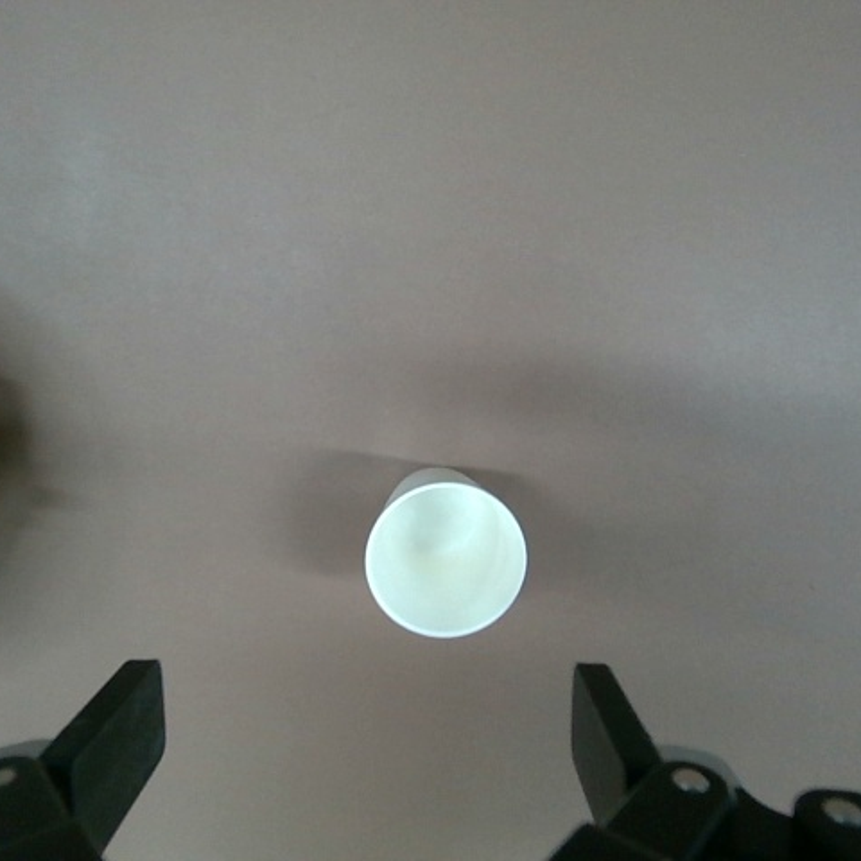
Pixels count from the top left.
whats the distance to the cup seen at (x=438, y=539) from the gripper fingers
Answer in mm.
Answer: 251 millimeters
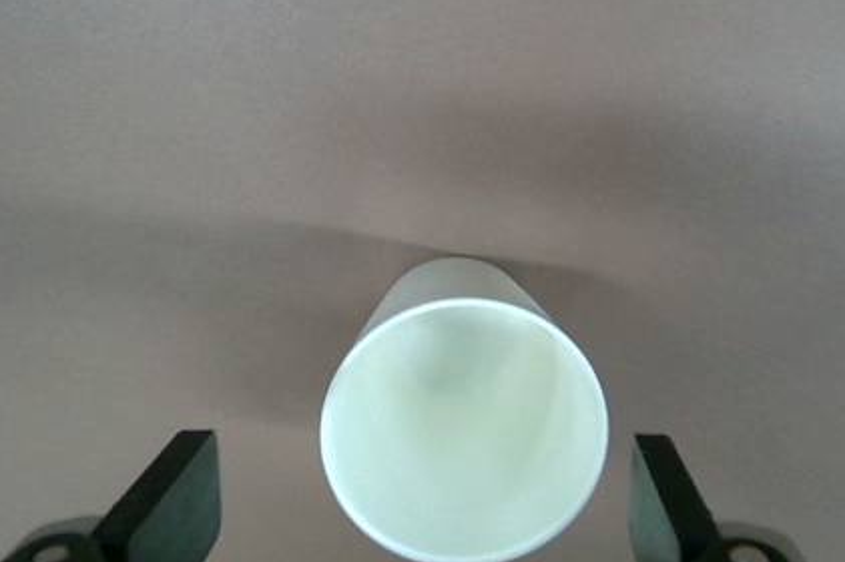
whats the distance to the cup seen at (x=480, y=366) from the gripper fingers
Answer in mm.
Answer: 124 millimeters
